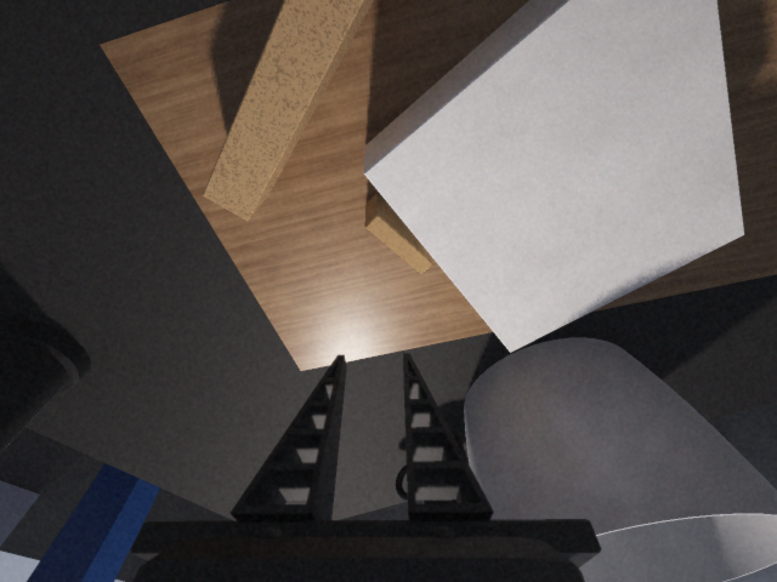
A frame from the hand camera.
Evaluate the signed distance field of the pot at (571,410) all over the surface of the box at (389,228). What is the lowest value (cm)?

17

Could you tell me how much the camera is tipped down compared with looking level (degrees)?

54

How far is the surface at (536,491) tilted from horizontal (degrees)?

89

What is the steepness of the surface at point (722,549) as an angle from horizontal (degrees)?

90

